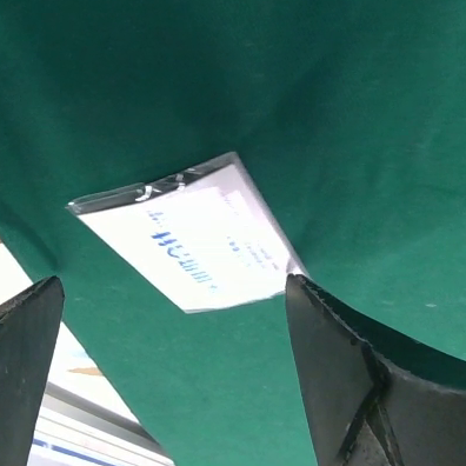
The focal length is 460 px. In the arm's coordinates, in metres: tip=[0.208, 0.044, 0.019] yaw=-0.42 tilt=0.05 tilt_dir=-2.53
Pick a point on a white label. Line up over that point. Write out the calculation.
White label: pixel (206, 241)
Where the gripper would land: (175, 264)
Offset right in the picture ~ 0.009 m
Offset up in the picture ~ 0.014 m
Picture right, in the arm's axes = (cos(yaw), sin(yaw)) = (cos(-0.42), sin(-0.42)) = (0.913, -0.408)
Picture up, in the arm's axes = (-sin(yaw), cos(yaw)) = (0.408, 0.913)
Move = offset right * picture right + offset up * picture up = 0.009 * (0.913, -0.408) + 0.014 * (0.408, 0.913) = (0.014, 0.009) m
Goal = tip + move = (0.208, 0.044) + (0.014, 0.009) = (0.222, 0.053) m
Distance to move = sqrt(0.014**2 + 0.009**2) = 0.017 m
Already lined up (within 0.02 m)? 0.017 < 0.02, so yes
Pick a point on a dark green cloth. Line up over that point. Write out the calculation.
Dark green cloth: pixel (378, 62)
Where the gripper would land: (175, 264)
Offset right in the picture ~ 0.043 m
Offset up in the picture ~ 0.078 m
Picture right, in the arm's axes = (cos(yaw), sin(yaw)) = (cos(-0.42), sin(-0.42)) = (0.913, -0.408)
Picture up, in the arm's axes = (-sin(yaw), cos(yaw)) = (0.408, 0.913)
Move = offset right * picture right + offset up * picture up = 0.043 * (0.913, -0.408) + 0.078 * (0.408, 0.913) = (0.071, 0.054) m
Goal = tip + move = (0.208, 0.044) + (0.071, 0.054) = (0.279, 0.098) m
Distance to move = sqrt(0.071**2 + 0.054**2) = 0.089 m
Already lined up (within 0.02 m)? 0.089 >= 0.02, so no
